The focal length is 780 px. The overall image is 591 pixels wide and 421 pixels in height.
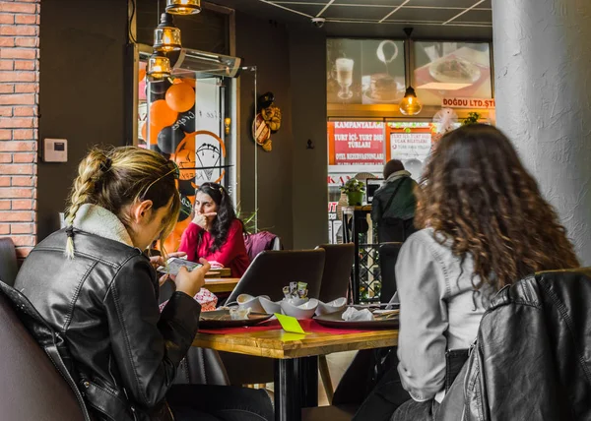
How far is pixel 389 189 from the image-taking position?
789 cm

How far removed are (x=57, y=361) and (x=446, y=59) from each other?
969 centimetres

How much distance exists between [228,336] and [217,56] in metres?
6.51

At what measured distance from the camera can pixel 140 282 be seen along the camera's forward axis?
1.79 metres

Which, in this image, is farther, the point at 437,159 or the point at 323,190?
the point at 323,190

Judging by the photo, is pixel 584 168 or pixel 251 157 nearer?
pixel 584 168

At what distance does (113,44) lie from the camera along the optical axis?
7055mm

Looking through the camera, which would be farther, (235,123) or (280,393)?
(235,123)

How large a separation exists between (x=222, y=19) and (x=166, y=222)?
6764 millimetres

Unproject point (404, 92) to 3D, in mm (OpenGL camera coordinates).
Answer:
(1488, 1609, -10672)

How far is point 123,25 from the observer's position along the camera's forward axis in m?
7.18

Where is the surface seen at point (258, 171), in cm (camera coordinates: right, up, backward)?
(-42, 44, -882)

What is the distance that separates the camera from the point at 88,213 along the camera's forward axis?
1893mm

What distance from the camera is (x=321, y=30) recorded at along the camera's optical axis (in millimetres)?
9766

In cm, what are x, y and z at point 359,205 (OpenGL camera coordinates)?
(72, 6, -880)

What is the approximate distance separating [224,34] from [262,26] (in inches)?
27.3

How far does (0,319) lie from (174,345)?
0.45 metres

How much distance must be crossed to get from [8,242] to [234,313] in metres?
3.09

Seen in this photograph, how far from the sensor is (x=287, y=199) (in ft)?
30.6

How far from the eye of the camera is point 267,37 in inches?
360

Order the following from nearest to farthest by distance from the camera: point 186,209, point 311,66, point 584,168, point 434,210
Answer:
point 434,210, point 584,168, point 186,209, point 311,66

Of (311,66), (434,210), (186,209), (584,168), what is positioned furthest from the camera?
(311,66)

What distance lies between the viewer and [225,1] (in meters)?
8.36
